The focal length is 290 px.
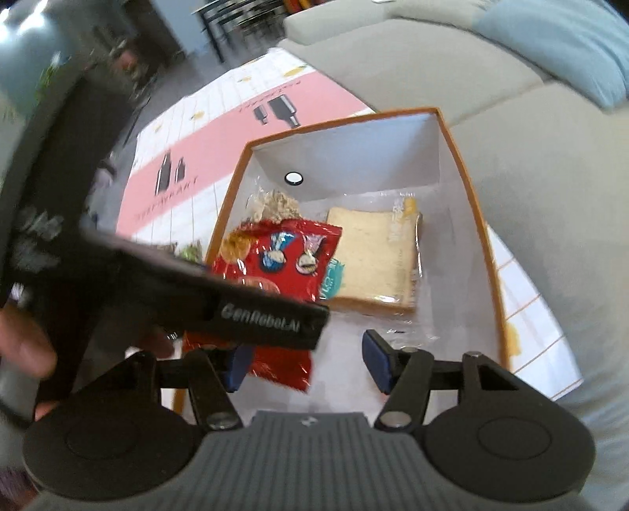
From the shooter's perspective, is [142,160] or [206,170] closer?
[206,170]

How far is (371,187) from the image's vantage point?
1.163 feet

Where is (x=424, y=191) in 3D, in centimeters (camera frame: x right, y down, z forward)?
(14.0, -9.1, 33.5)

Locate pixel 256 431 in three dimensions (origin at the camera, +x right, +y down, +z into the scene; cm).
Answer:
(-1.1, 3.3, 5.2)

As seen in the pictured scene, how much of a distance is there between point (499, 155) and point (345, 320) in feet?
1.03

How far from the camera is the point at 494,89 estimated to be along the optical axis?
0.40 metres

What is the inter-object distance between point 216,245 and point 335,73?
1.885 feet

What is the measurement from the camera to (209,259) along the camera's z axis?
0.24m

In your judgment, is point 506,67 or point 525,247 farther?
point 506,67

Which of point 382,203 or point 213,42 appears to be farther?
point 213,42

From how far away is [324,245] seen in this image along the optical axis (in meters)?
0.20

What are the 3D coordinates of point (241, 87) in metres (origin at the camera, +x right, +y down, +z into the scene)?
(-0.201, -0.522, 0.736)

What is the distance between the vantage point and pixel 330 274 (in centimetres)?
29.4

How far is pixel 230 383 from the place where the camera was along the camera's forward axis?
0.295ft

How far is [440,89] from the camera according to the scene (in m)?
0.44

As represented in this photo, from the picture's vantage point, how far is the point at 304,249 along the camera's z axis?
20.2 cm

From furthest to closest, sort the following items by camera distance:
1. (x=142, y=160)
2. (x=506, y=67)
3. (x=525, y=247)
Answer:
(x=142, y=160) > (x=506, y=67) > (x=525, y=247)

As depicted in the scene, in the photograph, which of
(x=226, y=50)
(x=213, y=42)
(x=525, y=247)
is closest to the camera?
(x=525, y=247)

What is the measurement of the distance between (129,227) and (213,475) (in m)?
0.64

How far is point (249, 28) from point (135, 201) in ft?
13.37

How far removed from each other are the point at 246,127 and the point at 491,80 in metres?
0.52

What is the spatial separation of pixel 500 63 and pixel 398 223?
527mm

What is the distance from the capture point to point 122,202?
631 mm
